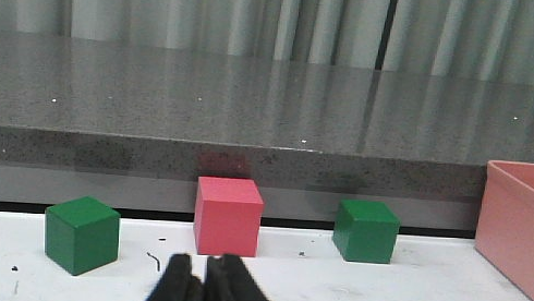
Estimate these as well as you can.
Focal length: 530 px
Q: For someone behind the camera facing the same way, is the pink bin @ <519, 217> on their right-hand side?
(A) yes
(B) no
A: A
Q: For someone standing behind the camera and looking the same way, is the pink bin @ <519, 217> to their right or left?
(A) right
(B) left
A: A
